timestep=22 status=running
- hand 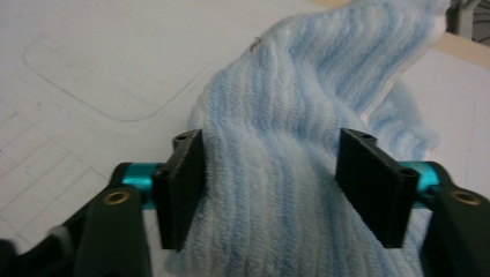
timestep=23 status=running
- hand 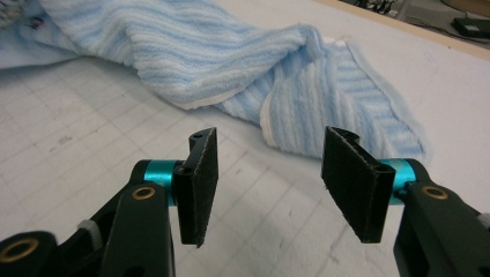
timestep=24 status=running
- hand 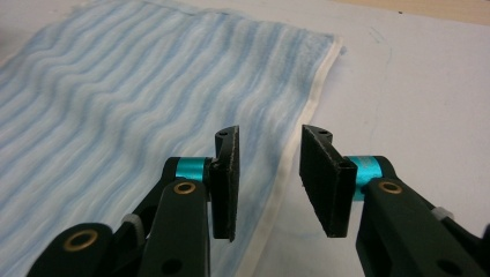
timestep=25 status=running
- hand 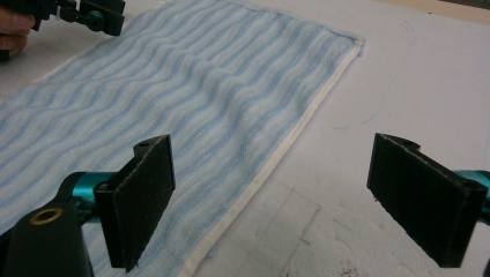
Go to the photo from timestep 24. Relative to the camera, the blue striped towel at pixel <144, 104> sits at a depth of 17.3 centimeters.
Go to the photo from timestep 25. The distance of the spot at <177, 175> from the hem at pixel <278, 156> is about 7.3 centimeters.
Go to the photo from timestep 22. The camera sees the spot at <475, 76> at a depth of 21.8 centimeters.
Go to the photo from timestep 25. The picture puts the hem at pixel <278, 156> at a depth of 18.0 centimeters.
